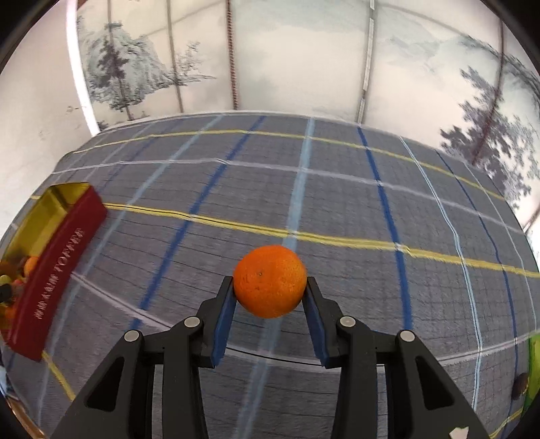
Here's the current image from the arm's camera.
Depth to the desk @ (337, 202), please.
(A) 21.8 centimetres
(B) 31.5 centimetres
(A)
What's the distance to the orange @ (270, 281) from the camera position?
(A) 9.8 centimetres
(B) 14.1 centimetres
(A)
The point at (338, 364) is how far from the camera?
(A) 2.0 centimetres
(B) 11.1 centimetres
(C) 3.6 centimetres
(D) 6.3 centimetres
(D)
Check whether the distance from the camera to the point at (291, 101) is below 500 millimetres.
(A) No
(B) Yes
(A)
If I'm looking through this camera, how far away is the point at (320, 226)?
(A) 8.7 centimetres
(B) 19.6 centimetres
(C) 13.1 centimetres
(B)
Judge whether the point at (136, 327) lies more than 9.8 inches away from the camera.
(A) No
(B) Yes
(A)
